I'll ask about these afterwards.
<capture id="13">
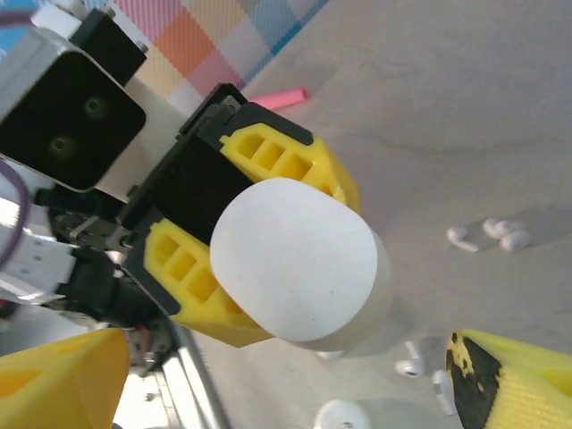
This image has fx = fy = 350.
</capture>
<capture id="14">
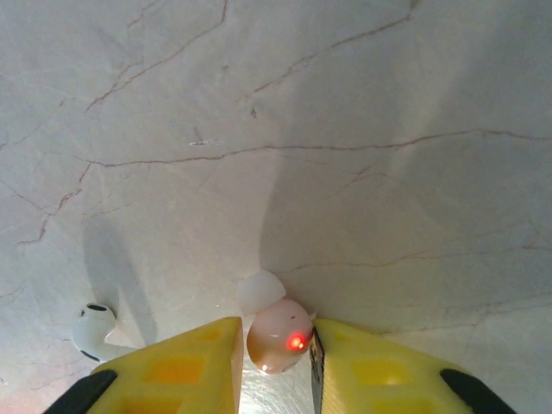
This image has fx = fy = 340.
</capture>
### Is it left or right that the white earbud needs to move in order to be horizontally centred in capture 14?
right

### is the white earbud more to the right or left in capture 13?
right

